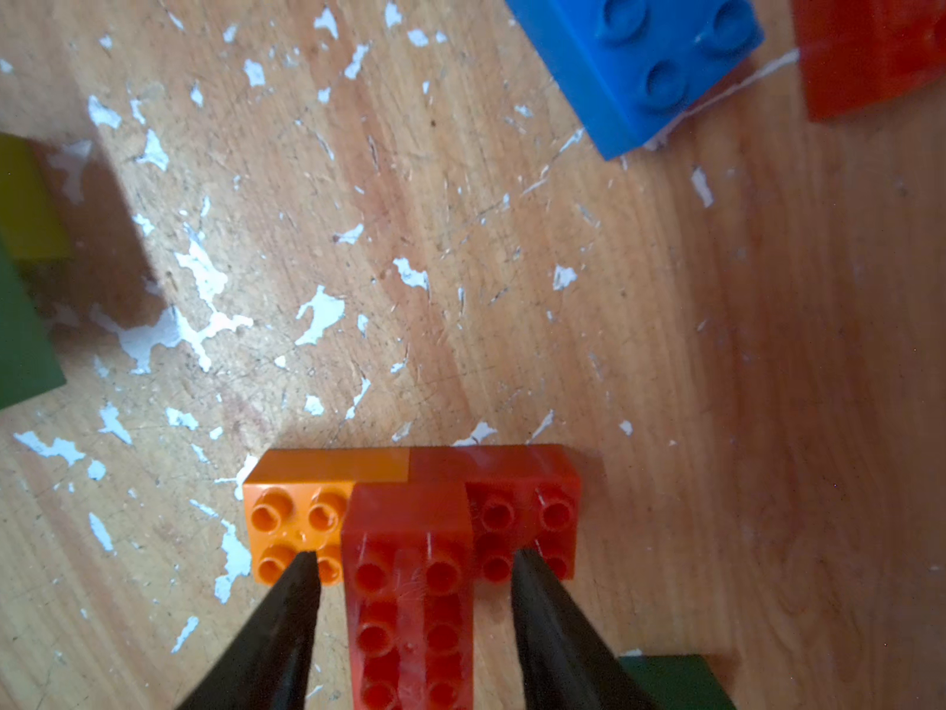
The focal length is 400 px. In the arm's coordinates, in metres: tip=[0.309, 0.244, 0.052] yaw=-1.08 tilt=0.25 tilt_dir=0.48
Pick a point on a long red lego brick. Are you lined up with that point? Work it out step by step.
Long red lego brick: pixel (408, 590)
Spot straight below the gripper: (420, 574)
Error right in the picture ≈ -0.003 m
Error up in the picture ≈ -0.004 m
Picture right, in the arm's axes = (cos(yaw), sin(yaw)) = (cos(-1.08), sin(-1.08)) = (0.471, -0.882)
Picture up, in the arm's axes = (-sin(yaw), cos(yaw)) = (0.882, 0.471)
Move = error right × picture right + error up × picture up = -0.003 × (0.471, -0.882) + (-0.004) × (0.882, 0.471) = (-0.005, 0.001) m
New position = tip + move = (0.309, 0.244) + (-0.005, 0.001) = (0.304, 0.245) m
Length of the move = √((-0.005)² + 0.001²) = 0.005 m
Lined up (within 0.02 m)? 0.005 < 0.02, so yes
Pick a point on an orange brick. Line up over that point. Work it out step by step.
Orange brick: pixel (291, 522)
Spot straight below the gripper: (420, 574)
Error right in the picture ≈ -0.037 m
Error up in the picture ≈ -0.002 m
Picture right, in the arm's axes = (cos(yaw), sin(yaw)) = (cos(-1.08), sin(-1.08)) = (0.471, -0.882)
Picture up, in the arm's axes = (-sin(yaw), cos(yaw)) = (0.882, 0.471)
Move = error right × picture right + error up × picture up = -0.037 × (0.471, -0.882) + (-0.002) × (0.882, 0.471) = (-0.019, 0.032) m
New position = tip + move = (0.309, 0.244) + (-0.019, 0.032) = (0.290, 0.276) m
Length of the move = √((-0.019)² + 0.032²) = 0.037 m
Lined up to begin with (within 0.02 m)? 0.037 ≥ 0.02, so no
